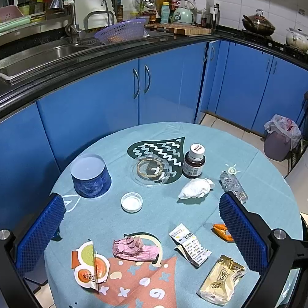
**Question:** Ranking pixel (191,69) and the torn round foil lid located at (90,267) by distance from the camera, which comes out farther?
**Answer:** I think pixel (191,69).

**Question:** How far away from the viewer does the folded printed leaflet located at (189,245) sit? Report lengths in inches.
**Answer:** 10.9in.

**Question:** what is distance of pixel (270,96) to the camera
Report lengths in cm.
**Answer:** The camera is 129.3cm from pixel (270,96).

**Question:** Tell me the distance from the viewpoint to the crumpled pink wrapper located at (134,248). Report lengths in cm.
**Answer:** Roughly 26.7cm.

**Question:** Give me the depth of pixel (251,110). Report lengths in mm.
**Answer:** I'd estimate 1477mm.

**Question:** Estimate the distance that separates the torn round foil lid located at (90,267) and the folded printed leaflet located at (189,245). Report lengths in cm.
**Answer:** I get 15.7cm.

